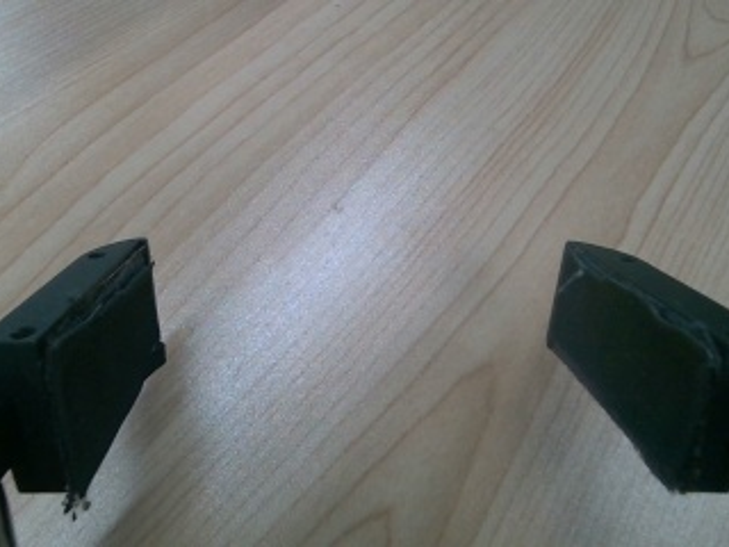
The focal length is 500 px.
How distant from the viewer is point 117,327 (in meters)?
0.077

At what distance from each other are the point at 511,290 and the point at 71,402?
0.100m

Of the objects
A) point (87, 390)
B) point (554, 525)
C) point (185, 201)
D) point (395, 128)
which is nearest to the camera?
point (87, 390)

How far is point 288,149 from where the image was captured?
0.139 meters

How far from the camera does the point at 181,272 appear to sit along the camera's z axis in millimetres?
117

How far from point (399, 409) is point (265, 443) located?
30 mm

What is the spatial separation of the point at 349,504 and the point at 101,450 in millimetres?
50

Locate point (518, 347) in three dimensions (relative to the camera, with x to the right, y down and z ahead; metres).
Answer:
(0.036, 0.018, 0.120)

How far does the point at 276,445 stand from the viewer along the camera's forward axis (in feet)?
0.335

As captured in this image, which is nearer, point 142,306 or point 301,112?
point 142,306

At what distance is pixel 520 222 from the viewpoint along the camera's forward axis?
13.8cm

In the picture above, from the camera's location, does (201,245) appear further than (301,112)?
No

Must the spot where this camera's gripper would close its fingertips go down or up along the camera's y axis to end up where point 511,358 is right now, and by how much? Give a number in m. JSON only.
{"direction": "down", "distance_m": 0.018}

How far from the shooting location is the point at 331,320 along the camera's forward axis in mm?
117

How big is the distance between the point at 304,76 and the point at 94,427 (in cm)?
12.0

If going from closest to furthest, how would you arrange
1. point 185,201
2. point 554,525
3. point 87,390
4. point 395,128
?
point 87,390, point 554,525, point 185,201, point 395,128

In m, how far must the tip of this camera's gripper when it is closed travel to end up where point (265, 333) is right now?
0.026

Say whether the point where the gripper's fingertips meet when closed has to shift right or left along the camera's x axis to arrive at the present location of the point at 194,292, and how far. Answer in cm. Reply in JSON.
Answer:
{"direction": "left", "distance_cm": 4.1}

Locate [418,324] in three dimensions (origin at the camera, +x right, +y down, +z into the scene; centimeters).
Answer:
(1.2, 1.2, 11.9)

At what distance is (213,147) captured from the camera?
136 millimetres

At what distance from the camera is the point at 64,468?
0.211 ft

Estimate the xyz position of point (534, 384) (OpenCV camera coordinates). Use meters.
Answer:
(0.039, 0.025, 0.117)

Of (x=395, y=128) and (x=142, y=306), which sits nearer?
(x=142, y=306)

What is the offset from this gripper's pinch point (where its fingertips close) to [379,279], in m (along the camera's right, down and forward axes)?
(0.003, -0.001, 0.012)

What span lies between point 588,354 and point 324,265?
62mm

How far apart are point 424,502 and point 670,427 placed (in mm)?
49

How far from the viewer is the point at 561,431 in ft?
0.369
